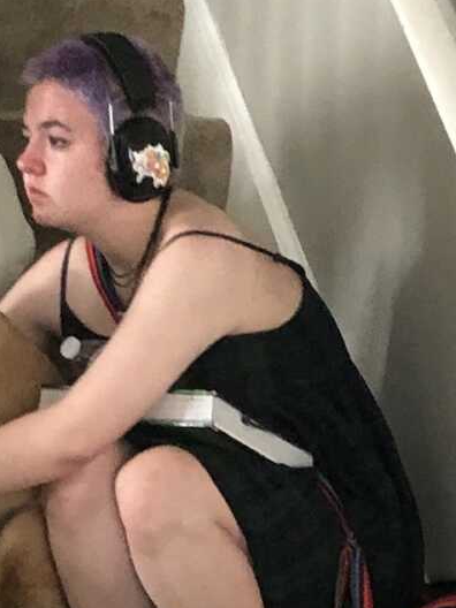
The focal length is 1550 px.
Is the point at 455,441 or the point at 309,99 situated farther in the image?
the point at 309,99

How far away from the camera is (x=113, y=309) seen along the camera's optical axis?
6.02 feet

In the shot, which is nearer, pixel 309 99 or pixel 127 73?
pixel 127 73

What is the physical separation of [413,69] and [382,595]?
649mm

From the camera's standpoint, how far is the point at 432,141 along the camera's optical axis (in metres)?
1.87

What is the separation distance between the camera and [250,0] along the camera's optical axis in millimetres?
2502

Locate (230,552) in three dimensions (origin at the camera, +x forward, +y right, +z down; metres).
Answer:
(1.65, 0.00, 0.27)

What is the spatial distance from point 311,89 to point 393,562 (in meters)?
0.80

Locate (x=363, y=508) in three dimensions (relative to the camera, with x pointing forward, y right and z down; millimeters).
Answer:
(1722, 151, 229)

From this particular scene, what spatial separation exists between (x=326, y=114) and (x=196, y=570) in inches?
31.5

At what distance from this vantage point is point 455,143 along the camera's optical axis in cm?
162

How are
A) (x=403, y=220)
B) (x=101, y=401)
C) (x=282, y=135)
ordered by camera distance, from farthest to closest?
(x=282, y=135)
(x=403, y=220)
(x=101, y=401)

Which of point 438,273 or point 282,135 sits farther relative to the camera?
point 282,135

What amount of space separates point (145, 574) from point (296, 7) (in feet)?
3.27

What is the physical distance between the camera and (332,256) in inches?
85.7

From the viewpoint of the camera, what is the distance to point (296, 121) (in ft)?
7.54

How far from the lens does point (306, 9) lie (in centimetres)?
226

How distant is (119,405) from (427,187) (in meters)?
0.50

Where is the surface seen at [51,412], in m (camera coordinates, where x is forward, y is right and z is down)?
(1.63, -0.19, 0.11)

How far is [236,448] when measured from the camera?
1707 mm

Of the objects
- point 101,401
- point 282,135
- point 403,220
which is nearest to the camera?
point 101,401

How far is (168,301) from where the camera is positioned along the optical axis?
164cm

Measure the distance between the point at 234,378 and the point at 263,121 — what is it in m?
0.82
